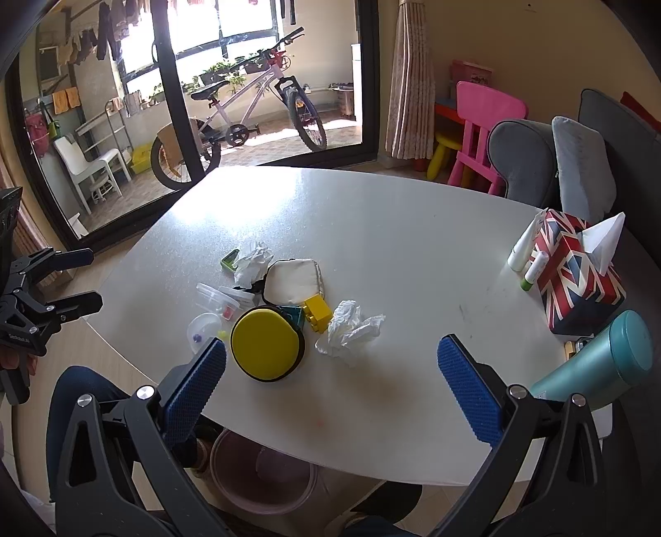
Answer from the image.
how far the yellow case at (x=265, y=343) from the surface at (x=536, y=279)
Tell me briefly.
~370 mm
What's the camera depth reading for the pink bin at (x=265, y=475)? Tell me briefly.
Maybe 464 mm.
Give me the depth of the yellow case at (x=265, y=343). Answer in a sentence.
That's 239 mm.
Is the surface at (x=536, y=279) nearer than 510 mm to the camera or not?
Yes.
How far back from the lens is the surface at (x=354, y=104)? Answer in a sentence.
The surface at (x=354, y=104) sits about 2162 mm away.
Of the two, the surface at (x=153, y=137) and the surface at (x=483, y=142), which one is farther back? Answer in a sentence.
The surface at (x=153, y=137) is more distant.
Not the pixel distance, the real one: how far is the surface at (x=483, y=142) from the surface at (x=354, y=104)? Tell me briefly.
Close to 1750 mm.
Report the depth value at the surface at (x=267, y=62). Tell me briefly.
1181 mm from the camera.
